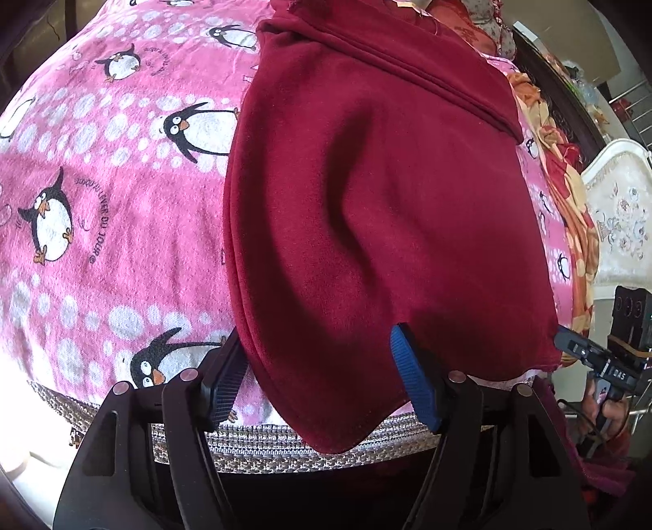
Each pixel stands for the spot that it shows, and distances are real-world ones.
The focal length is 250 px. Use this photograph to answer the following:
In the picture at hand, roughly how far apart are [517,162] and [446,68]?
0.535 ft

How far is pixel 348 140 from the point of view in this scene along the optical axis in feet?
0.49

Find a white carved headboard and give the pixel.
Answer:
(619, 212)

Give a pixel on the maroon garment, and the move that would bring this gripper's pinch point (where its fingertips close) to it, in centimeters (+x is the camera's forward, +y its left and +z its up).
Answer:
(378, 203), offset (1.3, -3.4, 7.2)

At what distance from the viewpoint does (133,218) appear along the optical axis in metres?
0.10

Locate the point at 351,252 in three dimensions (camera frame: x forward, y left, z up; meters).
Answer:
(0.131, -0.015, 0.008)

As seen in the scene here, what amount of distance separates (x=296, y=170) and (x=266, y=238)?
0.142 ft

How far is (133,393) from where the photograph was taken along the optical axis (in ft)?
0.20

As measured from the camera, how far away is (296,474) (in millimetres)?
111

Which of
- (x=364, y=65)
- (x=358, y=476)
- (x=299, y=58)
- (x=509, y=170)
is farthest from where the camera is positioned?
(x=509, y=170)

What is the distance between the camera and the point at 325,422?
0.320 feet

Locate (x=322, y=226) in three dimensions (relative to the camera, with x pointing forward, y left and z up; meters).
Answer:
(0.126, 0.000, 0.020)

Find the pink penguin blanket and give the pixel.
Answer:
(102,183)

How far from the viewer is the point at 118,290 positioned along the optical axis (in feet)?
0.30

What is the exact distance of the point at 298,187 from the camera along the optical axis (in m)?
0.13

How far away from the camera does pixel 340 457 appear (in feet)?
0.40

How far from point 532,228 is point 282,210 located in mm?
292

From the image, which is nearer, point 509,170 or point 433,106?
point 433,106

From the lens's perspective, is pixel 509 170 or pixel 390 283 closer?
pixel 390 283

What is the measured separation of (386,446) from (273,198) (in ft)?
0.56
